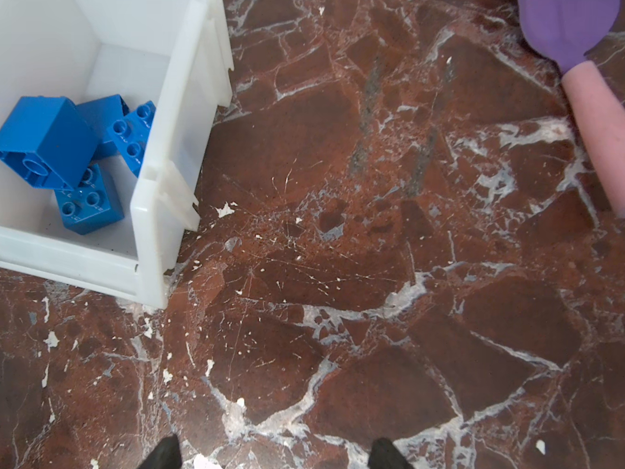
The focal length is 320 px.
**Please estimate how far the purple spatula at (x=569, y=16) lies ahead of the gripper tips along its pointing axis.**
About 21.7 cm along the axis.

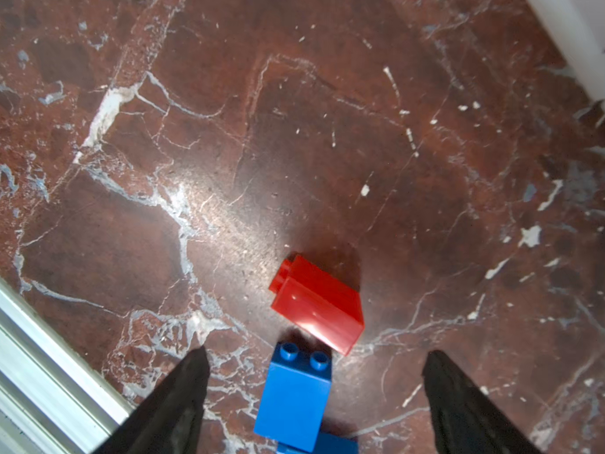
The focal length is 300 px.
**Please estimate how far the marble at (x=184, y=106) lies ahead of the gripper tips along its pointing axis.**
About 9.2 cm along the axis.

